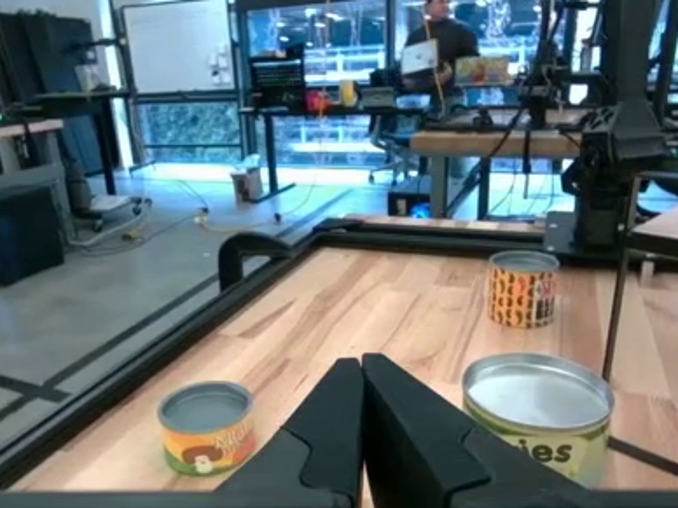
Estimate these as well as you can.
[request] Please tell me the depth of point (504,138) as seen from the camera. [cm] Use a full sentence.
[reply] Point (504,138) sits 187.0 cm from the camera.
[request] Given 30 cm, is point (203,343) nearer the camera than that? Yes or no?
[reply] no
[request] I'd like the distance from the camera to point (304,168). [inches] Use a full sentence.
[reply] Point (304,168) lies at roughly 182.2 in from the camera.
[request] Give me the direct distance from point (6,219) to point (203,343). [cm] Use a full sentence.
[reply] Point (6,219) and point (203,343) are 288.6 cm apart.
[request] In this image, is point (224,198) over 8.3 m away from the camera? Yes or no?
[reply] no
